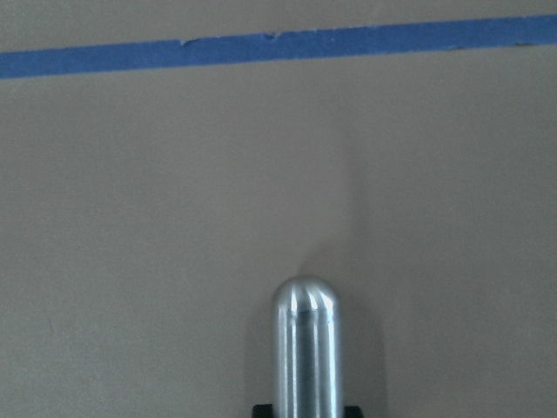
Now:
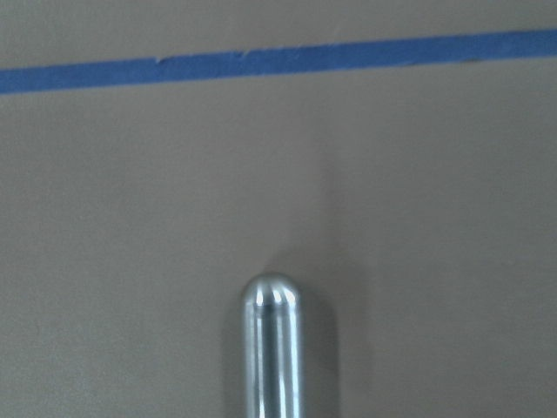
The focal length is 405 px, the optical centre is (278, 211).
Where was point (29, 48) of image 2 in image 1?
[44, 28]
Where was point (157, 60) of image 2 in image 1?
[181, 42]
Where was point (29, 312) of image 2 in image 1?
[42, 311]
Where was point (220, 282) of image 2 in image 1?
[247, 281]
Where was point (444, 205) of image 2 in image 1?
[489, 201]
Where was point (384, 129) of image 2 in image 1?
[426, 118]
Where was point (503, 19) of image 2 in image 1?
out of view
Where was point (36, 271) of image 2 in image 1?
[50, 267]
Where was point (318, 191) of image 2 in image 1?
[353, 184]
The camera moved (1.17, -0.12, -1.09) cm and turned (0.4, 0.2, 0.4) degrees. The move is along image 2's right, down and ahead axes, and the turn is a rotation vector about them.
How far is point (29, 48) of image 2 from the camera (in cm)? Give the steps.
In image 1: (44, 28)
Lens distortion: small
Corrected for the turn = (44, 28) rotated by (-0.4, -0.2, -0.4) degrees = (42, 33)
Disparity in y = 33 - 48 = -15 px
Pixels from centre = 33 - 211 = -178 px
Depth = (focal length × move down - pixels from centre × move ahead) / disparity = (405 × (-0.12) - (-178) × (-1.09)) / (-15) = (-48.6 - 194.02) / (-15) = -242.62 / (-15) = 16.2 cm
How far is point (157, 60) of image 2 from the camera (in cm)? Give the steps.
In image 1: (181, 42)
Lens distortion: small
Corrected for the turn = (181, 42) rotated by (-0.4, -0.2, -0.4) degrees = (179, 46)
Disparity in x = 179 - 157 = 22 px
Pixels from centre = 179 - 278 = -99 px
Depth = (focal length × move right - pixels from centre × move ahead) / disparity = (405 × 1.17 - (-99) × (-1.09)) / 22 = (473.85 - 107.91) / 22 = 365.94 / 22 = 16.6 cm
